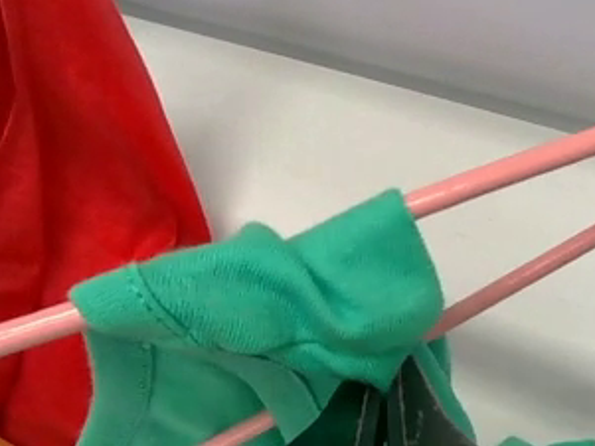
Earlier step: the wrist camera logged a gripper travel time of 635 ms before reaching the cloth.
Could you estimate how far the spot seen at x=259, y=287 is from the camera?
Answer:
Roughly 0.108 metres.
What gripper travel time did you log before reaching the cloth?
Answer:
635 ms
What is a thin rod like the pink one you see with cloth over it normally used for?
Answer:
A rod like that is normally used for hanging clothes or cloth, often to dry.
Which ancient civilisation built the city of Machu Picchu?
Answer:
The Inca
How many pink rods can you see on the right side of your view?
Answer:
There are two pink rods on the right side.
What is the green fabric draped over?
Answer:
The green fabric is draped over a pink rod.
What's the distance from my viewpoint to the spot at pixel x=319, y=275?
Answer:
Roughly 0.109 metres.
Depth estimate for the spot at pixel x=475, y=245, please.
Answer:
Roughly 0.629 metres.
